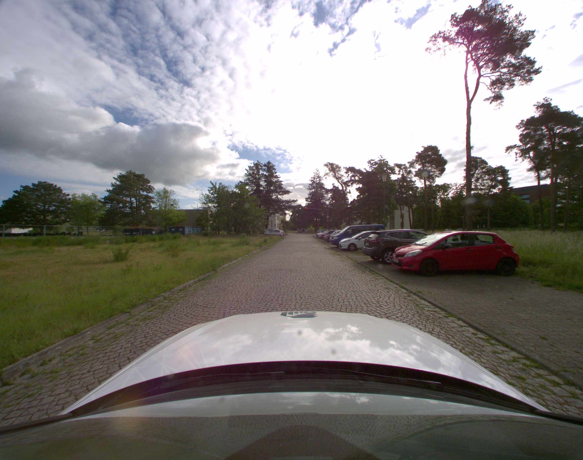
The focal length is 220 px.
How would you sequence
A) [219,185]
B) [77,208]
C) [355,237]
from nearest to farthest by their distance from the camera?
1. [355,237]
2. [219,185]
3. [77,208]

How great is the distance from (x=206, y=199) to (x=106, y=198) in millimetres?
36580

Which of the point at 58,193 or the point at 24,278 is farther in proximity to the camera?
the point at 58,193

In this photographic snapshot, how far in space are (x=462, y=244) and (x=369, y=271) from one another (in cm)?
327

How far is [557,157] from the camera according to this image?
30.3 m

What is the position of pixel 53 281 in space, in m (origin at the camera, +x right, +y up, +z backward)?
(-7.12, -1.54, -6.41)

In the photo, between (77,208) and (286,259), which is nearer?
(286,259)

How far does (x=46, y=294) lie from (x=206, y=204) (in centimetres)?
3566

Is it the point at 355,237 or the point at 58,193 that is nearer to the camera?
the point at 355,237

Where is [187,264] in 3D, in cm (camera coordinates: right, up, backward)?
(-426, -142, -863)

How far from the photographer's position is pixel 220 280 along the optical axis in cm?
682

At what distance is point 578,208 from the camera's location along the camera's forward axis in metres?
76.8

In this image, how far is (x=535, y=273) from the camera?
22.1 feet

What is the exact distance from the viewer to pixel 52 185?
2741 inches

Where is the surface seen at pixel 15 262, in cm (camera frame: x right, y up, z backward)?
(-1349, -161, -1050)

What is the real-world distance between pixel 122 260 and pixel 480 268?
14.9 metres

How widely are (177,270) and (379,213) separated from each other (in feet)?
172

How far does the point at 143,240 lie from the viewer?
21747 millimetres

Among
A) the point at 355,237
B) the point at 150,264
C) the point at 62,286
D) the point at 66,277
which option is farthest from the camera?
the point at 355,237

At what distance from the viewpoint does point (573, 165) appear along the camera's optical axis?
34.9 meters

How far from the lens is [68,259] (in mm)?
10888

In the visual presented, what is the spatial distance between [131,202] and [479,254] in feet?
256

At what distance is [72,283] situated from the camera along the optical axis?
6107 mm
